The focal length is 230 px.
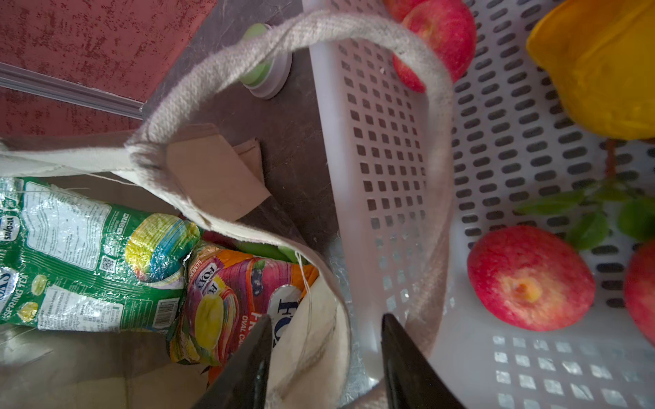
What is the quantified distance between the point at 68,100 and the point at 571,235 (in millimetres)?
913

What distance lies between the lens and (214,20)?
1.366 ft

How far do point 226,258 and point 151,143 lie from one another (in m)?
0.149

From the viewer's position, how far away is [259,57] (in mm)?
105

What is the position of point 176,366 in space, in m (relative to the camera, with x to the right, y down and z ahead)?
(-0.163, 0.174, 0.254)

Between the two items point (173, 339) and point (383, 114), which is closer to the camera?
point (383, 114)

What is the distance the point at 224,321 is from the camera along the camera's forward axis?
21.3 centimetres

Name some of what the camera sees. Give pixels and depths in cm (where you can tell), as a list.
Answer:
- green snack packet [81, 254]: 19.6 cm
- strap handle [353, 24]

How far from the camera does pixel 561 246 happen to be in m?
0.121

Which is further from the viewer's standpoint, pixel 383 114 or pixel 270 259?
pixel 270 259

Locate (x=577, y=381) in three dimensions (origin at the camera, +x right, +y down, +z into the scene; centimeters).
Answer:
(12.8, 8.6, 11.5)

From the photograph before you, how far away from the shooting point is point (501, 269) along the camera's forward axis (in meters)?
0.125

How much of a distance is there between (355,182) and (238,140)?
0.295 meters

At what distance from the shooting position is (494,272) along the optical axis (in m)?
0.127

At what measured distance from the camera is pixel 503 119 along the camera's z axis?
0.540ft

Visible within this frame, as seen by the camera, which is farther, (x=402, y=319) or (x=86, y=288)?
(x=86, y=288)

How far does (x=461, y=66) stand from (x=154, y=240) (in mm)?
275

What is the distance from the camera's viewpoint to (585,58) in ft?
0.339
